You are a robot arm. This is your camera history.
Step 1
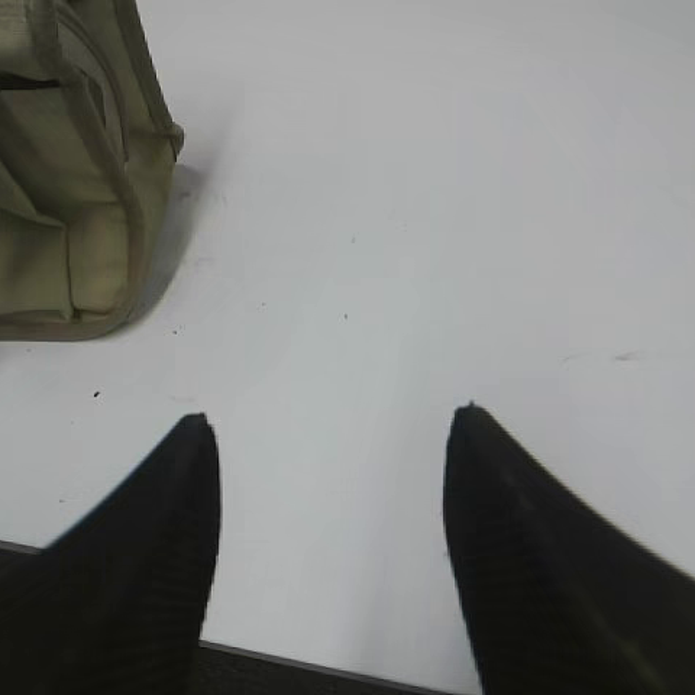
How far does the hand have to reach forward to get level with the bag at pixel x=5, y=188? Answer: 243 millimeters.
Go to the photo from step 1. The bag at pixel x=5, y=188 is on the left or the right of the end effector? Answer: Left.
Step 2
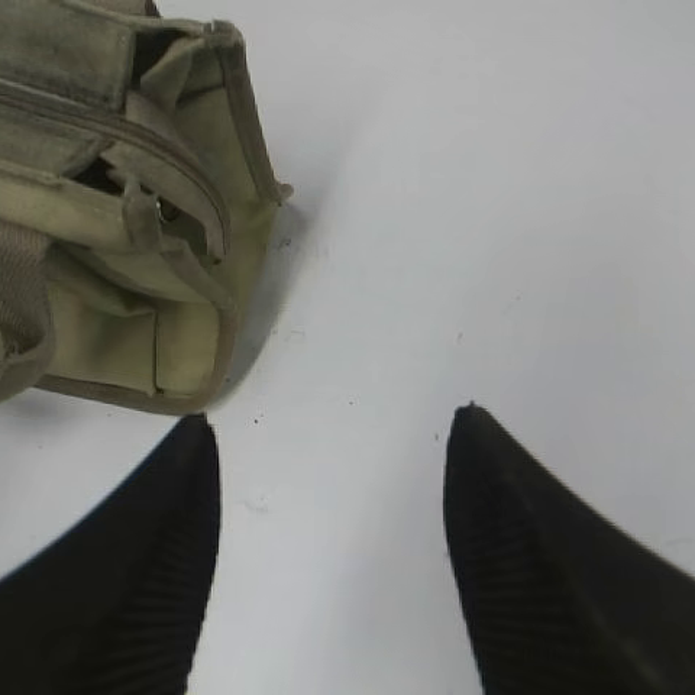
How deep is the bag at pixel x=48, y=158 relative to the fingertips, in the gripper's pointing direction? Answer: 149 millimeters.
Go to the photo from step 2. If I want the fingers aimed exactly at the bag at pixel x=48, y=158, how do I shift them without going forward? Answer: 95 millimeters to the left / 23 millimeters up.
